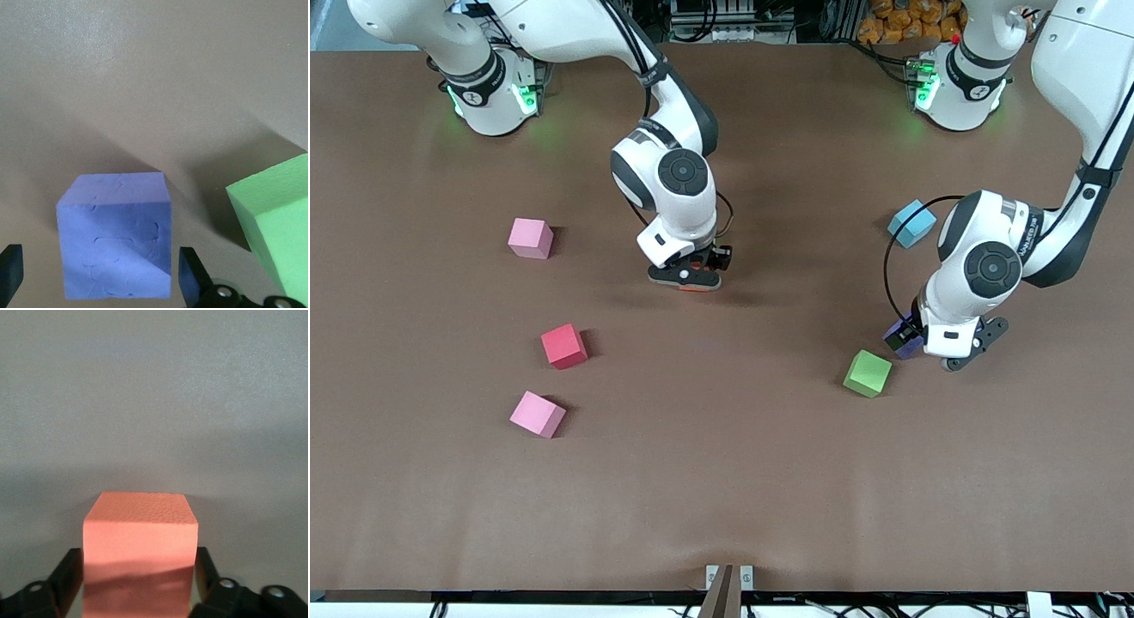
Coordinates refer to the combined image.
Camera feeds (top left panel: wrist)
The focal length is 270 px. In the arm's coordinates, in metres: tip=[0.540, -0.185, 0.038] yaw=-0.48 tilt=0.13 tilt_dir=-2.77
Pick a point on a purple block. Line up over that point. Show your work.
Purple block: pixel (116, 235)
Spot straight below the gripper: (101, 259)
Error right in the image ≈ 0.011 m
Error up in the image ≈ 0.024 m
Image right, in the arm's axes = (cos(yaw), sin(yaw)) = (cos(-0.48), sin(-0.48)) = (0.887, -0.462)
Image up, in the arm's axes = (-sin(yaw), cos(yaw)) = (0.462, 0.887)
Move = error right × image right + error up × image up = 0.011 × (0.887, -0.462) + 0.024 × (0.462, 0.887) = (0.021, 0.016) m
Goal = tip + move = (0.540, -0.185) + (0.021, 0.016) = (0.561, -0.169) m
Length of the move = √(0.021² + 0.016²) = 0.026 m
Lined up to begin with (within 0.02 m)? 0.026 ≥ 0.02, so no
